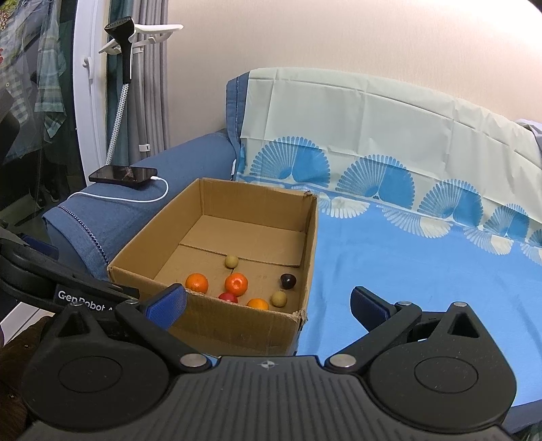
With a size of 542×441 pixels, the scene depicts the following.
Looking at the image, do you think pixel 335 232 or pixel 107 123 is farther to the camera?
pixel 107 123

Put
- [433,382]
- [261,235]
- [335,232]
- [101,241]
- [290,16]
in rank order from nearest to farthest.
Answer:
[433,382] → [101,241] → [261,235] → [335,232] → [290,16]

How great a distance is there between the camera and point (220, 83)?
96.9 cm

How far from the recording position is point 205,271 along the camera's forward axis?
0.47m

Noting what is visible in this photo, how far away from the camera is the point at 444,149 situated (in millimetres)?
673

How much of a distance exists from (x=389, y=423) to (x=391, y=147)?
0.84m

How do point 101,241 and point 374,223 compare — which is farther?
point 374,223

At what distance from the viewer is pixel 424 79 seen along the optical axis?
698 mm

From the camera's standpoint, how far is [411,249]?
603 millimetres

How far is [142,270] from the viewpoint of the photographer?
399 millimetres

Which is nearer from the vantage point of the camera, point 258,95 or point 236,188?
point 236,188

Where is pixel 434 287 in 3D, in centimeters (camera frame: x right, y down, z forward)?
(38.2, 13.9, 48.3)

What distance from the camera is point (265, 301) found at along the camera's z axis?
38.5 centimetres

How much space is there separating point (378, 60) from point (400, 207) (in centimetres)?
55.7

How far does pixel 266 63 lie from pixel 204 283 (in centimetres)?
88.5

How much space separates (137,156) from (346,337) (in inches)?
39.30

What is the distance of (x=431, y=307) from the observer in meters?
0.43

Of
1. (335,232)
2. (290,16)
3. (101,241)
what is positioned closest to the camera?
(101,241)

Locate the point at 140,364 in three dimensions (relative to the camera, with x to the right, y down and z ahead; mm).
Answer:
(-32, 35, 51)

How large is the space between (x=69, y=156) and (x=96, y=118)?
0.41 metres

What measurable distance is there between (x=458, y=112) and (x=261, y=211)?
0.75 m

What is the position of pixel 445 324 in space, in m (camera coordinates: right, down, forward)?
(0.061, 0.034, 0.067)

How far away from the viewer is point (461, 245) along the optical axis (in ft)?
2.03
